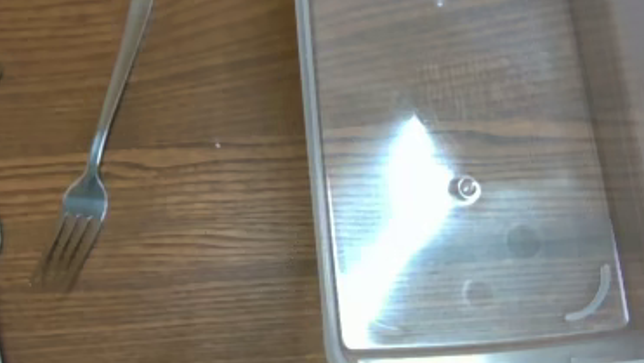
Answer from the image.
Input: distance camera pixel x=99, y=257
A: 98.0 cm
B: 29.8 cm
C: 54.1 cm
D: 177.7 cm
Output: B
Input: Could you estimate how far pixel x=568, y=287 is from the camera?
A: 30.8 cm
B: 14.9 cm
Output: A
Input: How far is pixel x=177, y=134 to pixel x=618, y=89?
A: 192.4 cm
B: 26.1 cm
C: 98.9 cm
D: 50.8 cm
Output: B
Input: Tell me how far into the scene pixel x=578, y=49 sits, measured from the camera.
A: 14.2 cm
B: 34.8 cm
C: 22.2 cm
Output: B
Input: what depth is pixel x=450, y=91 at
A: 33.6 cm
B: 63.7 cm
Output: A
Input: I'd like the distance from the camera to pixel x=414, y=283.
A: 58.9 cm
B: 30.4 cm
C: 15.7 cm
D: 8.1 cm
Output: B
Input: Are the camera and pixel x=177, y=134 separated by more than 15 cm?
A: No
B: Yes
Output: B
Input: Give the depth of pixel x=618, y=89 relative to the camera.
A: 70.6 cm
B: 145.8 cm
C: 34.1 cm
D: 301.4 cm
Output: C
